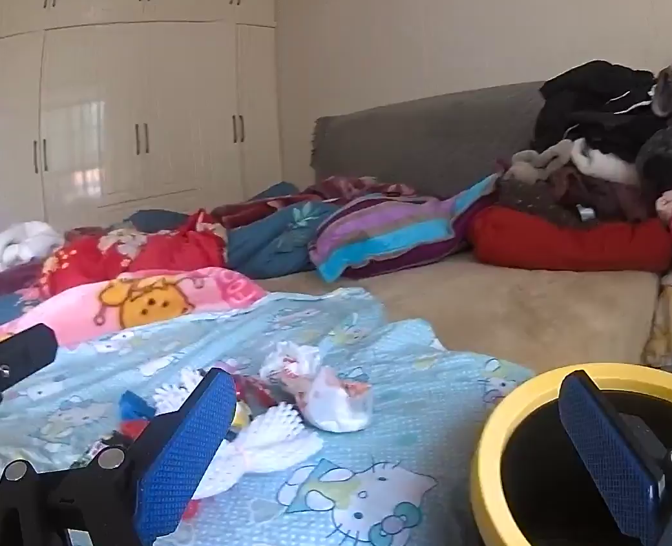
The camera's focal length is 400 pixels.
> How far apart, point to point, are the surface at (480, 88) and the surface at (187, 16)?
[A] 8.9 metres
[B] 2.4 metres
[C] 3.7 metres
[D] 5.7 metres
B
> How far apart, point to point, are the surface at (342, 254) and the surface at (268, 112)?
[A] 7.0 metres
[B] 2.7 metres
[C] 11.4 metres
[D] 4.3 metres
B
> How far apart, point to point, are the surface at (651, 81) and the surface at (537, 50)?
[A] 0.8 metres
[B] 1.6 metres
A
